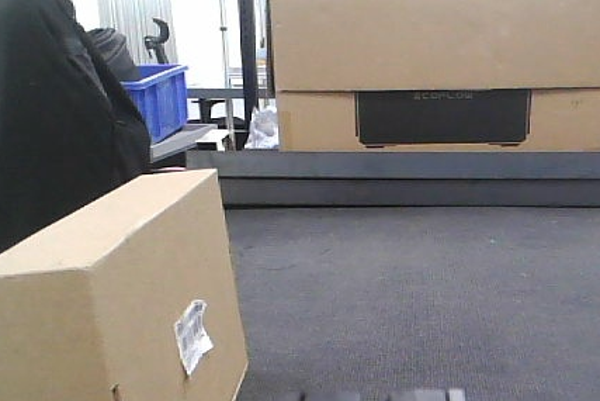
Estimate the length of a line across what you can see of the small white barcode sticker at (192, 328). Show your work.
True span ≈ 3.4 cm
Edges: (189, 305), (198, 365)
Apparent span = √((198 − 189)² + (365 − 305)²) = 61 px
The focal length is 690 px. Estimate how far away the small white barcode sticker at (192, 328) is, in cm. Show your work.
Depth = focal length × true span ÷ apparent span = 690 × 3.4 ÷ 61 = 38.5 cm
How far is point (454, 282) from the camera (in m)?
0.691
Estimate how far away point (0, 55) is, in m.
1.015
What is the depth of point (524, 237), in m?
0.835
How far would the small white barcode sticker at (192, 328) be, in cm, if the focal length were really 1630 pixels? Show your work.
Depth = focal length × true span ÷ apparent span = 1630 × 3.4 ÷ 61 = 90.9 cm
